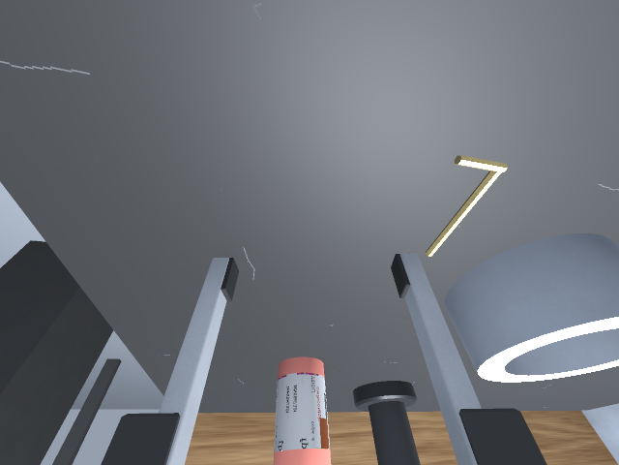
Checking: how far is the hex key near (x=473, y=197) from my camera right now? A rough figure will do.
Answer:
11 centimeters, roughly.
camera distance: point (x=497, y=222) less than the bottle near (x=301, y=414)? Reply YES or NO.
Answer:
YES
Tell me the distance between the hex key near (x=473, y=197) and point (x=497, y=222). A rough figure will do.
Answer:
roughly 3 centimeters
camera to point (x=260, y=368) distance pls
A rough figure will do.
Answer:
Looks like 28 centimeters.
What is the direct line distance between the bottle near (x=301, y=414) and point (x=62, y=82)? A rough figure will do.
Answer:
I get 27 centimeters.
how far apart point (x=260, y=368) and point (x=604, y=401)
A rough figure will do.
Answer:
Around 74 centimeters, point to point.
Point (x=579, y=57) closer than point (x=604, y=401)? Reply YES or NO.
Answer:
YES
